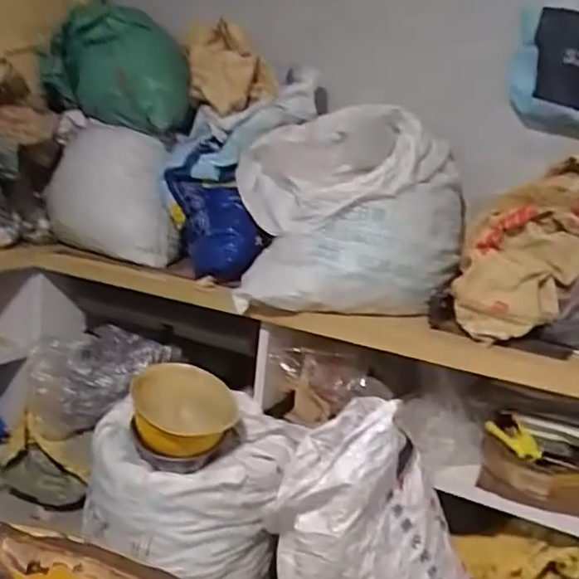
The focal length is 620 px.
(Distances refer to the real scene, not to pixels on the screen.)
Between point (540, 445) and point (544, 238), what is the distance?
1.477 feet

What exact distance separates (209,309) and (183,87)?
24.30 inches

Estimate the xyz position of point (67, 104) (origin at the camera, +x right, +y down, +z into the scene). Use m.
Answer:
(-0.620, -0.516, 1.729)

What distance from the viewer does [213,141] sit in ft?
5.409

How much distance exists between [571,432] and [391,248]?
55.8 cm

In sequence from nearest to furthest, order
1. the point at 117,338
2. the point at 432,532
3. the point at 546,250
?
the point at 432,532, the point at 546,250, the point at 117,338

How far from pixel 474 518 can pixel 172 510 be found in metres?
0.733

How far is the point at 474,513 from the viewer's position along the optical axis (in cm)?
148.9

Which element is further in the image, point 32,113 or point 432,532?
point 32,113

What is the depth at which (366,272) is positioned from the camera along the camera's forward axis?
4.626 feet

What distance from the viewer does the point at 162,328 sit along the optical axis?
1769mm

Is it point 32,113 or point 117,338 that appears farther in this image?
point 117,338

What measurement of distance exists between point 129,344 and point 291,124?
79.8cm

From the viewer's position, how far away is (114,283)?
5.413 feet

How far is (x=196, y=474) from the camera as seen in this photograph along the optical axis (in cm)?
125.7

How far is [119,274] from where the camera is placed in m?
1.669

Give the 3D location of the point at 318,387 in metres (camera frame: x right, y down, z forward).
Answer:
(0.072, 0.240, 1.508)

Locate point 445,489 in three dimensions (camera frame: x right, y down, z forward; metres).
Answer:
(0.348, 0.448, 1.382)

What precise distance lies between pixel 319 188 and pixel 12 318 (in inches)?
40.06

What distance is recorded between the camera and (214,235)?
164.4 cm

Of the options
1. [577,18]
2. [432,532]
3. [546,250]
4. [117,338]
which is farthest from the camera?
[117,338]

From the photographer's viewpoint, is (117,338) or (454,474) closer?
(454,474)

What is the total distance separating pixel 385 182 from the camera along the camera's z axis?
1.462 meters
